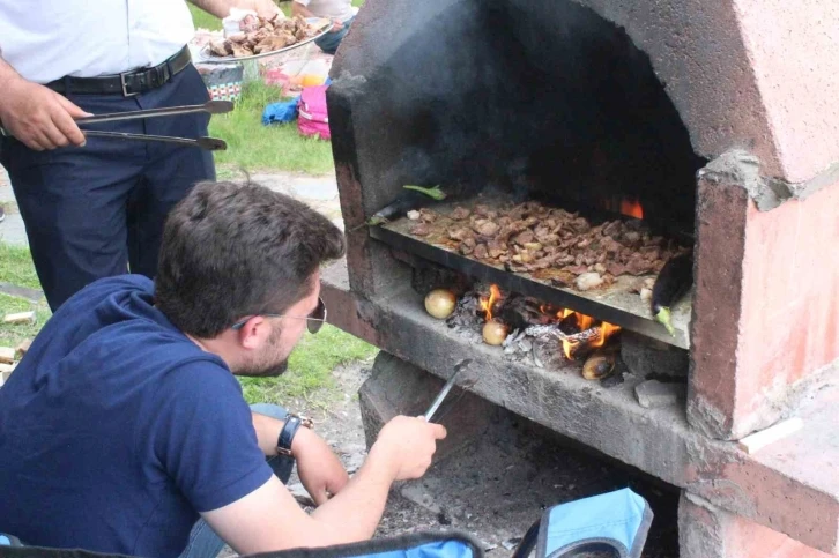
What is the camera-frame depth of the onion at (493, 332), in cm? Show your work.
Edge pixels: (494, 319), (494, 346)
Actual size parallel to the image plane ≈ 7.4 cm
Size in pixels = 346 − 319 = 27 px
Focal length ≈ 1000 px
Distance = focal length × actual size / size in pixels = 1000 × 7.4 / 27 = 274.1 cm
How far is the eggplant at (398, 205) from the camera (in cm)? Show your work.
Edge pixels: (350, 229), (445, 192)
Actual size parallel to the image plane ≈ 31.1 cm
Size in pixels = √((445 − 350)² + (229 − 192)²) = 102 px
Distance = focal length × actual size / size in pixels = 1000 × 31.1 / 102 = 304.9 cm
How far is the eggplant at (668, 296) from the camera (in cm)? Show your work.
Edge pixels: (688, 249), (660, 324)
Actual size parallel to the image plane ≈ 19.1 cm
Size in pixels = √((688 − 660)² + (324 − 249)²) = 80 px
Distance = focal length × actual size / size in pixels = 1000 × 19.1 / 80 = 238.8 cm
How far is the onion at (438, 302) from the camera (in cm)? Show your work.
Edge pixels: (423, 303), (456, 303)
Actual size parallel to the image plane ≈ 9.6 cm
Size in pixels = 456 − 423 = 33 px
Distance = focal length × actual size / size in pixels = 1000 × 9.6 / 33 = 290.9 cm
